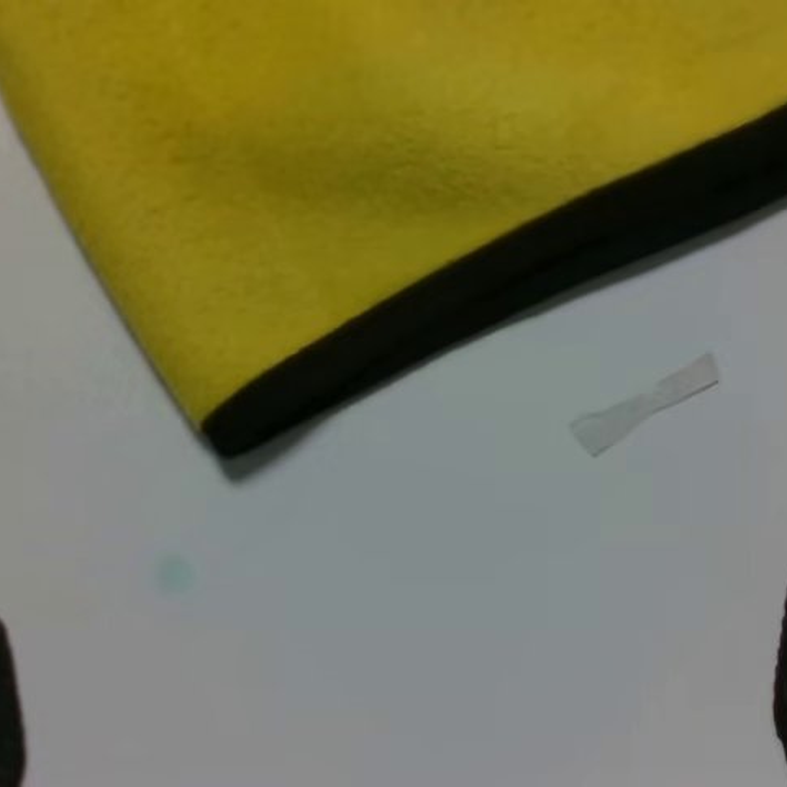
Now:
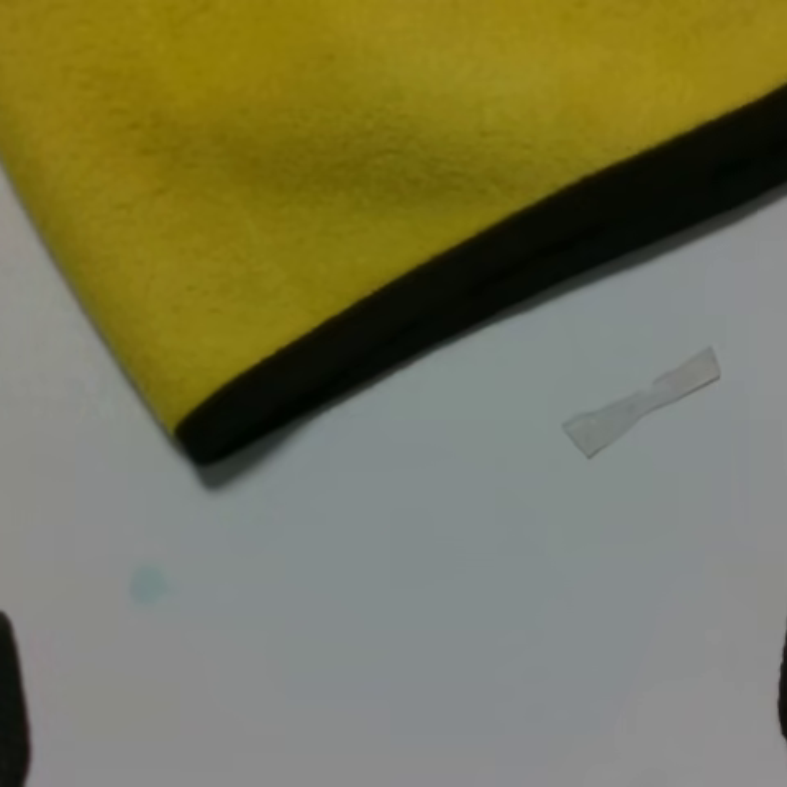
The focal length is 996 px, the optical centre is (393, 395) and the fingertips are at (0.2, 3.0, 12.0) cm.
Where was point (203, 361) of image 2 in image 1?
[230, 359]
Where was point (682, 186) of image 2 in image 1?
[685, 199]
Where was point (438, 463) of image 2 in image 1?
[451, 459]
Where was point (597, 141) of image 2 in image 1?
[604, 156]
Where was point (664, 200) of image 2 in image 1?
[668, 213]
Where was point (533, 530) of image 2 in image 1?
[540, 525]
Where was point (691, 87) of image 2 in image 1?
[693, 106]
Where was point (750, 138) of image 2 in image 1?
[749, 156]
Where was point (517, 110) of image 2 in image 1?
[529, 126]
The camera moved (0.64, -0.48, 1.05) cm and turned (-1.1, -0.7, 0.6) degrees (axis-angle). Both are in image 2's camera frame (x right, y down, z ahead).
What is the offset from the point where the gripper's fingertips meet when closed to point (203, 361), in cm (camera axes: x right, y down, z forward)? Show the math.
Same point in image 1: (230, 359)
Lens distortion: small
Without the rotation = (230, 359) rotated by (1.1, 0.7, -0.6) degrees = (242, 342)
Shift in x = 242 − 203 = 39 px
Pixels from centre = 242 − 393 = -151 px
Depth = (focal length × move right − pixels from centre × move ahead) / shift = (996 × 0.64 − (-151) × 1.05) / 39 = (637.44 − (-158.55)) / 39 = 795.99 / 39 = 20.4 cm
Right of the camera = (x − centre x) × depth / focal length = (203 − 393) × 20.4 / 996 = -3.9 cm
Down from the camera = (y − centre y) × depth / focal length = (361 − 395) × 20.4 / 996 = -0.7 cm
Offset = (right, down, depth) − fingertips = (-3.9, -0.7, 20.4) − (0.2, 3.0, 12.0) = (-4.1, -3.7, 8.4) cm
Is that point where the fingertips would close? no
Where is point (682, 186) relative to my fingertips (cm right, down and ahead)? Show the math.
Same point in image 1: (685, 199)
Lens distortion: small
Without the rotation = (685, 199) rotated by (1.1, 0.7, -0.6) degrees = (697, 175)
Shift in x = 697 − 682 = 15 px
Pixels from centre = 697 − 393 = 304 px
Depth = (focal length × move right − pixels from centre × move ahead) / shift = (996 × 0.64 − 304 × 1.05) / 15 = (637.44 − 319.2) / 15 = 318.24 / 15 = 21.2 cm
Right of the camera = (x − centre x) × depth / focal length = (682 − 393) × 21.2 / 996 = 6.2 cm
Down from the camera = (y − centre y) × depth / focal length = (186 − 395) × 21.2 / 996 = -4.4 cm
Offset = (right, down, depth) − fingertips = (6.2, -4.4, 21.2) − (0.2, 3.0, 12.0) = (6.0, -7.4, 9.2) cm
Is that point where the fingertips would close? no
